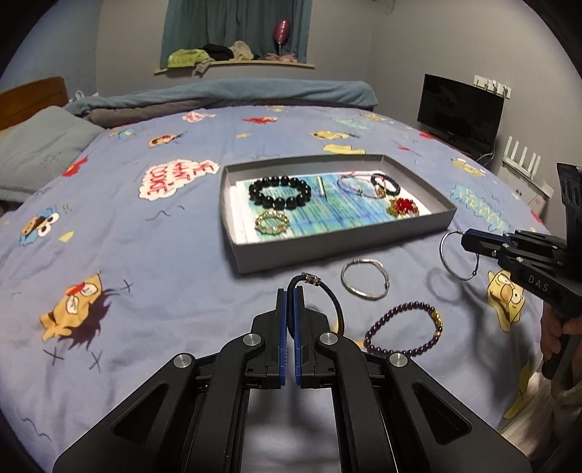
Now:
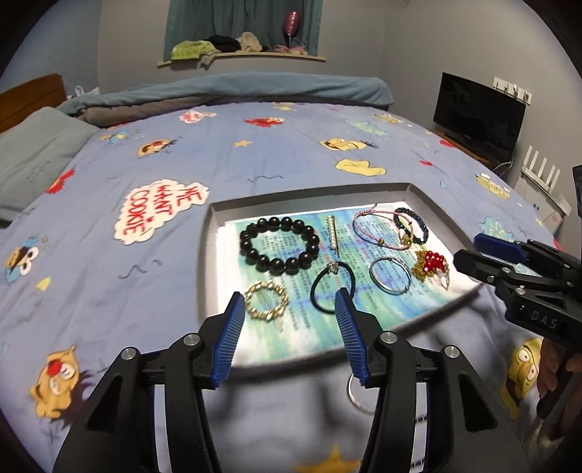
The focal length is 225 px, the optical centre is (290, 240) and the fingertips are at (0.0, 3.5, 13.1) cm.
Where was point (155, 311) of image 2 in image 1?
[181, 237]
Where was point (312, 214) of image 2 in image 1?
[304, 176]
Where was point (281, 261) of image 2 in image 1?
[282, 199]
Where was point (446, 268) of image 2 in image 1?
[416, 209]
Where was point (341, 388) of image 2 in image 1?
[336, 277]
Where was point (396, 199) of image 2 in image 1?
[373, 169]
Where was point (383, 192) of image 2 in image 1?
[361, 161]
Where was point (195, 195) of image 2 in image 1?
[209, 167]
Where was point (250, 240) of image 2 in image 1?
[257, 190]
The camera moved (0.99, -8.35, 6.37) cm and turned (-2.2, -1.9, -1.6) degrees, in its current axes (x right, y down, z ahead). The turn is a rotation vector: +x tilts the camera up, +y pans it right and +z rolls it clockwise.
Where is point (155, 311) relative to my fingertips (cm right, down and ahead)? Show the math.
Same point in image 1: (181, 237)
Lens distortion: too large to triangulate
Depth ≈ 17.8 cm
Right of the camera ≈ -12.8 cm
Down from the camera ≈ 6.8 cm
From the fingertips = (right, down, depth) − fingertips = (-12.8, 6.8, 17.8) − (0.0, 3.5, 13.1) = (-12.8, 3.3, 4.7) cm
Between the fingers? no
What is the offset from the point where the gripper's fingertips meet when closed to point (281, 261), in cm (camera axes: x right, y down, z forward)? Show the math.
Same point in image 1: (282, 199)
Lens distortion: small
With the camera's turn undone = (282, 199) rotated by (2.2, 1.9, 1.6) degrees = (291, 190)
Parallax in y = 190 − 261 = -71 px
Pixels from centre = 190 − 240 = -50 px
Depth = (focal length × move down − pixels from centre × move ahead) / parallax = (225 × (-8.35) − (-50) × 6.37) / (-71) = (-1878.75 − (-318.5)) / (-71) = -1560.25 / (-71) = 22.0 cm
Right of the camera = (x − centre x) × depth / focal length = (281 − 290) × 22.0 / 225 = -0.9 cm
Down from the camera = (y − centre y) × depth / focal length = (261 − 240) × 22.0 / 225 = 2.1 cm
From the fingertips = (right, down, depth) − fingertips = (-0.9, 2.1, 22.0) − (0.0, 3.5, 13.1) = (-0.9, -1.4, 8.9) cm
Between the fingers? no
